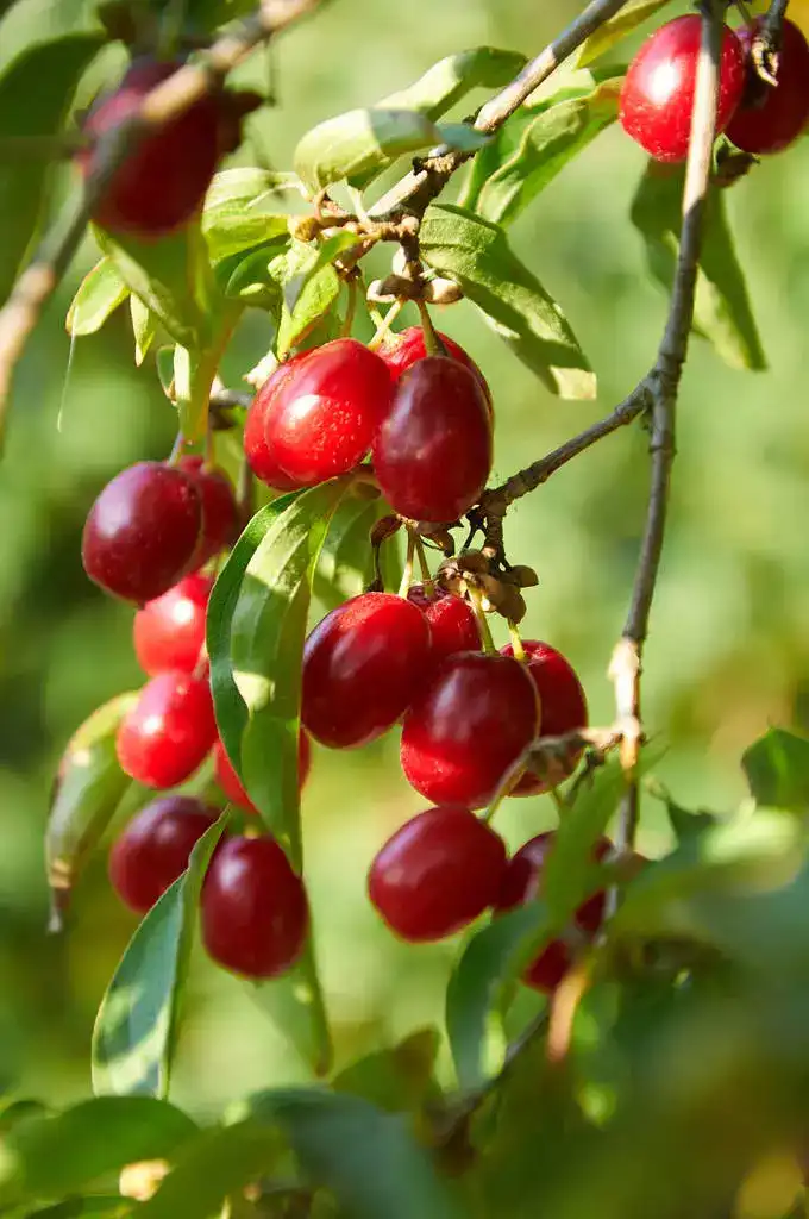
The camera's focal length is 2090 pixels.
[INFO] deeper object, the ripe cornelian cherry seen at <155, 158> vs the green leaf seen at <151, 991>: the green leaf
[INFO] deeper object, the point at <654, 117> vs the point at <356, 394>: the point at <654, 117>
[INFO] the point at <801, 770> distance from lens: 0.237 m
[INFO] the point at <359, 407> distance from viewpoint: 0.253 m
